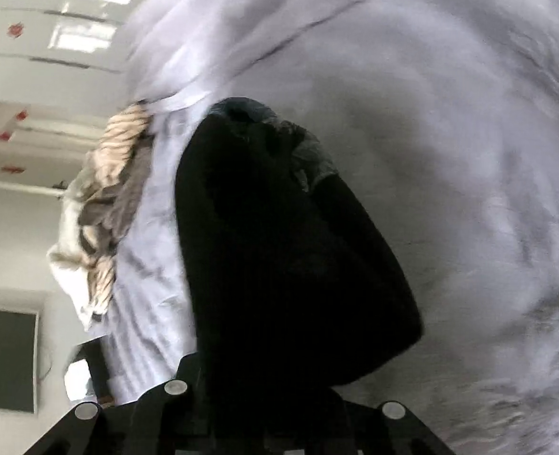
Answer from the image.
1. What depth does the camera see the wall-mounted dark screen located at 6,360 at?
37.2 inches.
2. What's the range from the camera to the spot at 181,115?
17.9 inches.
3. camera to the spot at 222,35 longer than camera to the spot at 160,99? Return a boolean.
False
